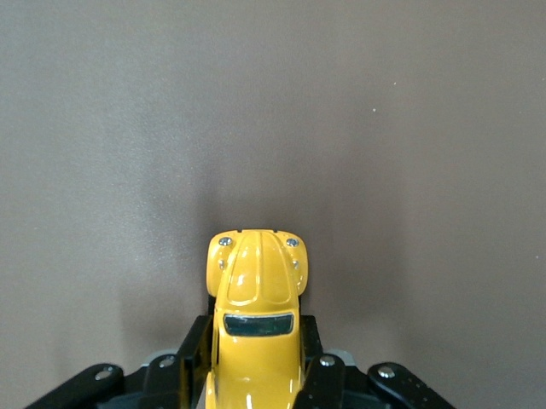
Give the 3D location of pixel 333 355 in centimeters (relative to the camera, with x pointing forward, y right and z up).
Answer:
(11.9, 2.1, -5.3)

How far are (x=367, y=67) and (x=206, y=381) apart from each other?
17.2cm

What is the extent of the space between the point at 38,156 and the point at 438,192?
0.20 meters

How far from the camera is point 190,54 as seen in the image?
6.33 inches

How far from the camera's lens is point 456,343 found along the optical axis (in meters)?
0.19

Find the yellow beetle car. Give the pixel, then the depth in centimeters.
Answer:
[255,329], 13.5 centimeters

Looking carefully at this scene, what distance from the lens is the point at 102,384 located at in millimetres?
103

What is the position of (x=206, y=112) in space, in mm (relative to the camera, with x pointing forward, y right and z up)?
(163, -34, 47)

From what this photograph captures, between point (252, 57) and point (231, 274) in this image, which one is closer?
point (231, 274)

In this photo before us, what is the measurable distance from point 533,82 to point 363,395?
19.7 cm

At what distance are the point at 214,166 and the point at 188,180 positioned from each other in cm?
1.4

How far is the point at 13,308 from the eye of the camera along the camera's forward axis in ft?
0.50

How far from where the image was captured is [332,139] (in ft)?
0.57

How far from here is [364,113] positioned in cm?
17.4

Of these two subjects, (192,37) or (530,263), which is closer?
(192,37)

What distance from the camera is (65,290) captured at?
0.16 metres

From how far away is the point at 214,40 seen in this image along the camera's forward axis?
0.16m
